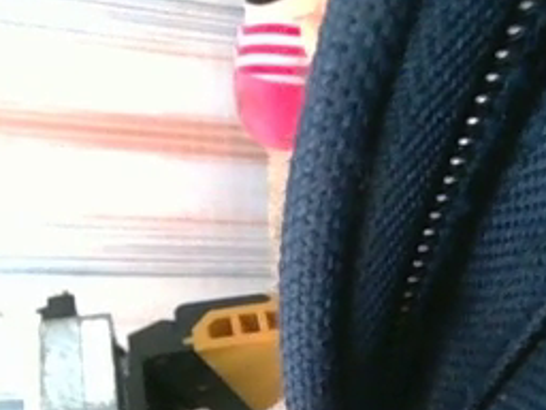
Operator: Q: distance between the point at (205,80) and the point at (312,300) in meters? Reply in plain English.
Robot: Looks like 0.704 m.
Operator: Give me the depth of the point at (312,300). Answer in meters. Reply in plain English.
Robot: Approximately 0.075 m.
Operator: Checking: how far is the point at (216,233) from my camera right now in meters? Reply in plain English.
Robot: Close to 0.751 m.
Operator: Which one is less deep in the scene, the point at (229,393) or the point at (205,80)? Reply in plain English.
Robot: The point at (229,393) is closer.
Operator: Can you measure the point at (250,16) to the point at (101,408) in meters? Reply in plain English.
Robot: Just about 0.333 m.
